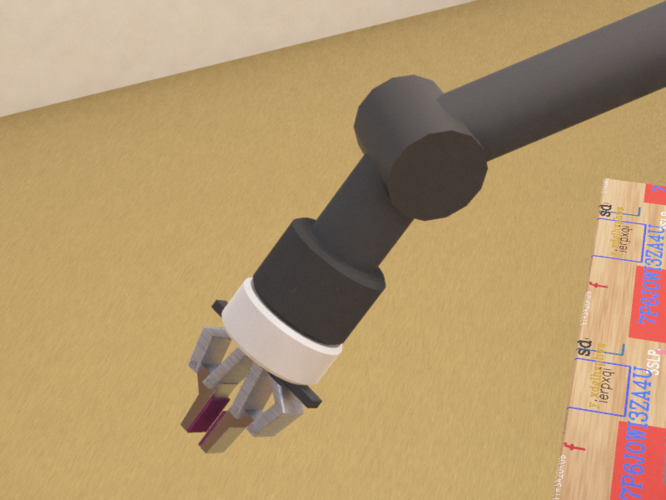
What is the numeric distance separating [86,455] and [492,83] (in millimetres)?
1599

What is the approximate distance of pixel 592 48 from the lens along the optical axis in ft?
2.237

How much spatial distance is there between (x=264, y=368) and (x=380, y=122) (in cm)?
14.5

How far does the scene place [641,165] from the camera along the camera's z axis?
282.4 centimetres

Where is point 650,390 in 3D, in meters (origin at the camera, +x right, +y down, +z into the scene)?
(0.259, 0.114, 1.074)

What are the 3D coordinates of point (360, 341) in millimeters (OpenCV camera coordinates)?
(50, 164, 2371)

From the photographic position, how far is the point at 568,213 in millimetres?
2683

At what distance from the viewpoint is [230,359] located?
0.732 meters

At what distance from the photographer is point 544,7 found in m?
3.428

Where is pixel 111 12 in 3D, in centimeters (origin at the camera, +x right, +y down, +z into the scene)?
(-50.5, -53.9, 299.4)

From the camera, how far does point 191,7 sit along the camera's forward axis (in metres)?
3.081

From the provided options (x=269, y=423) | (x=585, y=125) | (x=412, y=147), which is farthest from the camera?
(x=585, y=125)

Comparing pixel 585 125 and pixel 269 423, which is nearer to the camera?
pixel 269 423

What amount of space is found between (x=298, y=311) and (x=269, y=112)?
2.346m

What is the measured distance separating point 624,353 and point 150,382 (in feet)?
4.314

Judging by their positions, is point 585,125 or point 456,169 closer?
point 456,169

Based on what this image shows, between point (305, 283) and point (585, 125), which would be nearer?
point (305, 283)

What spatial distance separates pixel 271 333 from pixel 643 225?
2.139ft

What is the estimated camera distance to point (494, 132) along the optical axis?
26.83 inches

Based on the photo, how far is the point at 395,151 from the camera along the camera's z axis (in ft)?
2.190

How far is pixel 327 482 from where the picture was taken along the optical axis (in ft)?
6.883

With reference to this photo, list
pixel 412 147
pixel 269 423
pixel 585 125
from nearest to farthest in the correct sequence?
pixel 412 147 < pixel 269 423 < pixel 585 125

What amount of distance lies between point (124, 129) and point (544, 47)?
3.473 feet
